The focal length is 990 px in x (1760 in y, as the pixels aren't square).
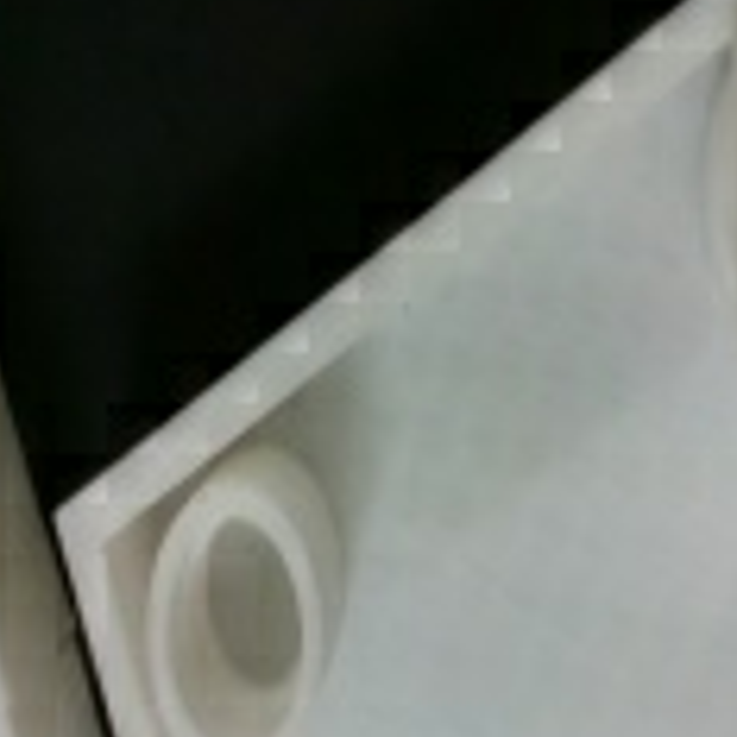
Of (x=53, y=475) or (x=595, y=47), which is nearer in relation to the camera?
(x=595, y=47)

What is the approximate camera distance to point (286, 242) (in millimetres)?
209

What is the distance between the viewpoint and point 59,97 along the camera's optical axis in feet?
0.699

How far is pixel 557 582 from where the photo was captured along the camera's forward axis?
20.3 cm

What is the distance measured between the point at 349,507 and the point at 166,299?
0.046 meters

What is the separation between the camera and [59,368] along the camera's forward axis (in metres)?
0.218

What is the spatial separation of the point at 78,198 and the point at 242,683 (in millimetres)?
67

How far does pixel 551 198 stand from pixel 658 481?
39 mm

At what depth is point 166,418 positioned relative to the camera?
215 mm

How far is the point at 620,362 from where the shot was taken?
198 mm

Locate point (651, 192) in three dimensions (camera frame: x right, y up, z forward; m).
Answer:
(0.056, 0.020, 0.195)

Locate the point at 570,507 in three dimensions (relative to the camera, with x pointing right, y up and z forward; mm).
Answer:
(41, -16, 202)

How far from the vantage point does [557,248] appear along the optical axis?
0.652ft

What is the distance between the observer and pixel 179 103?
0.688ft

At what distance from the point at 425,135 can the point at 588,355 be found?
0.042 meters

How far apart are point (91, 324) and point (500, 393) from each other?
0.088 m

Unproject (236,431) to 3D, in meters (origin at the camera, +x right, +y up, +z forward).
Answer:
(-0.024, -0.007, 0.186)

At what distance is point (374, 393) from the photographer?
0.206 meters

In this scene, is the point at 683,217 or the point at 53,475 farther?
the point at 53,475

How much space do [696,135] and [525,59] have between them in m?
0.035
